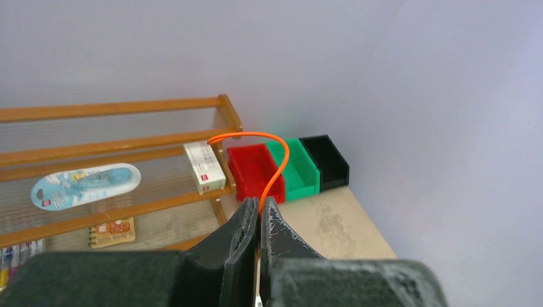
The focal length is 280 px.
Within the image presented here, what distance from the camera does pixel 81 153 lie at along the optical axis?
0.391 m

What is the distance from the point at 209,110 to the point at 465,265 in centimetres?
71.5

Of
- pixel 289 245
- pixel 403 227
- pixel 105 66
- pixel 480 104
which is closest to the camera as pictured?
pixel 289 245

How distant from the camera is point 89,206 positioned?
47.8 cm

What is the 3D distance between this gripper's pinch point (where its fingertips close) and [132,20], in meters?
0.435

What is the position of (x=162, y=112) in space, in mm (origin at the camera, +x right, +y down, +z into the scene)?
(-205, -78, 496)

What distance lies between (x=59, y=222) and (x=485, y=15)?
89.2 cm

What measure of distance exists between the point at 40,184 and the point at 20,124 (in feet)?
0.420

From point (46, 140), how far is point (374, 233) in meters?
0.812

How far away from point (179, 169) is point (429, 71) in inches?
25.19

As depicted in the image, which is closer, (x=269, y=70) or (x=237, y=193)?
(x=269, y=70)

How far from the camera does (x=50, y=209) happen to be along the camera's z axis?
454 mm

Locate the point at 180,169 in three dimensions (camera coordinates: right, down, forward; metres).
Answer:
(-0.203, 0.029, 0.588)

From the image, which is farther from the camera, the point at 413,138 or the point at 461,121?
the point at 413,138

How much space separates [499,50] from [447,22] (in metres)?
0.132

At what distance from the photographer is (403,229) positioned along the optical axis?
0.807m

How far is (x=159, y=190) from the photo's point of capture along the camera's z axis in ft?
1.771

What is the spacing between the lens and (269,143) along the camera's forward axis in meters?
0.832

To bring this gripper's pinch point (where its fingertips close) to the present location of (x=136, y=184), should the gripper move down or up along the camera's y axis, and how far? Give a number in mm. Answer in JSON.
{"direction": "down", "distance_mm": 30}

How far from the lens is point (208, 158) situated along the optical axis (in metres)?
0.581

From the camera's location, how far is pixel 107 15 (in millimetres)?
414

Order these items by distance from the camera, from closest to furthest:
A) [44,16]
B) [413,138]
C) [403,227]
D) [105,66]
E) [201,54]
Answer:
[44,16] → [105,66] → [201,54] → [413,138] → [403,227]

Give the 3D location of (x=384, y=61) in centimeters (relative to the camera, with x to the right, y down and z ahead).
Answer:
(30.8, -26.9, 77.4)

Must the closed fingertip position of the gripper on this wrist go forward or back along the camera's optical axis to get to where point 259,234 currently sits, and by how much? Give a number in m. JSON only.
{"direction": "back", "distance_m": 0.044}

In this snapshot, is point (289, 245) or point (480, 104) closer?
point (289, 245)

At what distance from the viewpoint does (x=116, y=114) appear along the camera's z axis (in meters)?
0.458

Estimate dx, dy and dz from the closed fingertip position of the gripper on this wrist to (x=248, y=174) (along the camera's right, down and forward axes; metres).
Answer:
(-0.074, 0.031, 0.674)
